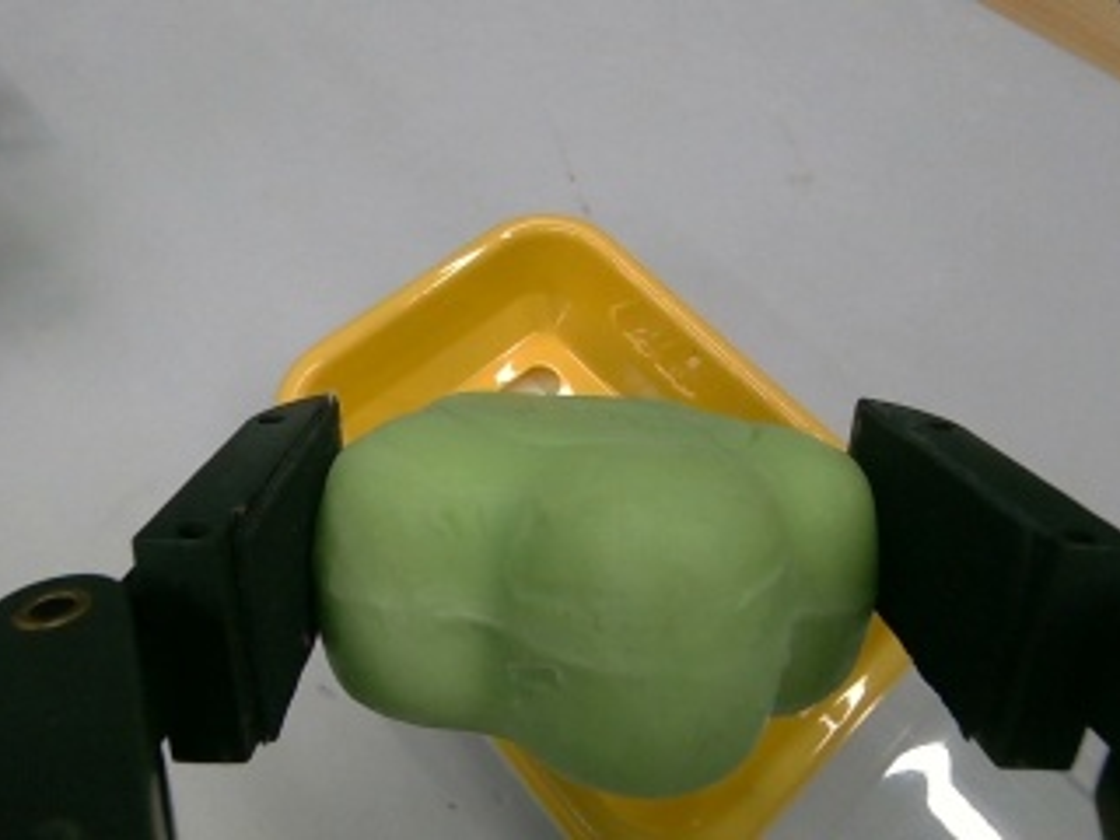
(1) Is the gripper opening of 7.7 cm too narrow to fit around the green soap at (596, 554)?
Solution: no
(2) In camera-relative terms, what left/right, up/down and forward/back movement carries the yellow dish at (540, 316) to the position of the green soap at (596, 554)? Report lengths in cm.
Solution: right: 0.3, then down: 3.9, then back: 13.2
